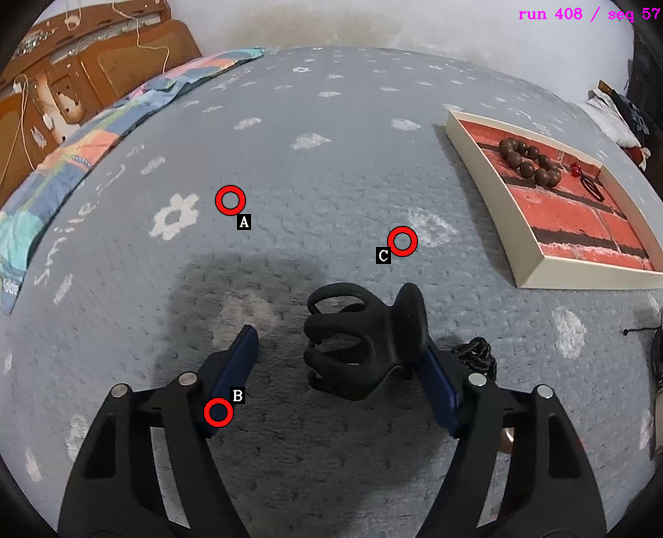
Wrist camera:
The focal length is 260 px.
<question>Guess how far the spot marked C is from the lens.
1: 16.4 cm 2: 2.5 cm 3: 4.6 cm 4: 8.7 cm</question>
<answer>1</answer>
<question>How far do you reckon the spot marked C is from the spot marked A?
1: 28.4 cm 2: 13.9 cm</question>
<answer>2</answer>
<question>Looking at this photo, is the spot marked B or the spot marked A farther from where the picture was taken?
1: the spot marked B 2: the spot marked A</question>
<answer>2</answer>
